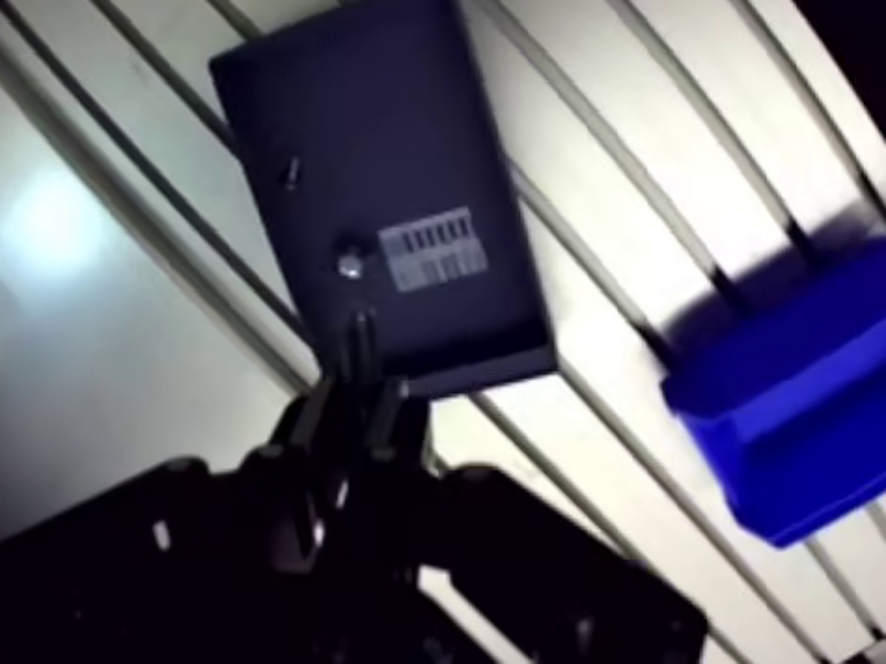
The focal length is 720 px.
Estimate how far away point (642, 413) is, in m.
0.414
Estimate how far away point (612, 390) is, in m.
0.409
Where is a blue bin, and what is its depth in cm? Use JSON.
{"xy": [840, 390], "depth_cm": 40.2}
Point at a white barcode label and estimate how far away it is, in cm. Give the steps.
Pixel: (435, 254)
Edges: (388, 263), (478, 238)
Span in pixels = √((478 - 388)² + (263 - 238)²) = 93 px
True span ≈ 5.0 cm
Distance from the camera = focal length · true span / span in pixels = 720 · 5.0 / 93 = 38.7 cm
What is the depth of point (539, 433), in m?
0.423
